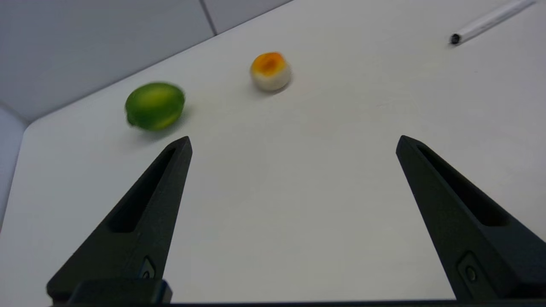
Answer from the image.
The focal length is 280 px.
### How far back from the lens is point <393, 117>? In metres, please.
Its depth is about 0.344 metres.

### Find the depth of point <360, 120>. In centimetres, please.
35.4 centimetres, roughly.

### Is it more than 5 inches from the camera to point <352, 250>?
yep

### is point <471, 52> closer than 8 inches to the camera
nope

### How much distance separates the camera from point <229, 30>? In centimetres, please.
58.5 centimetres or so.

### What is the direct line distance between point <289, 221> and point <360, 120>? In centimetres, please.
Close to 16.2 centimetres.

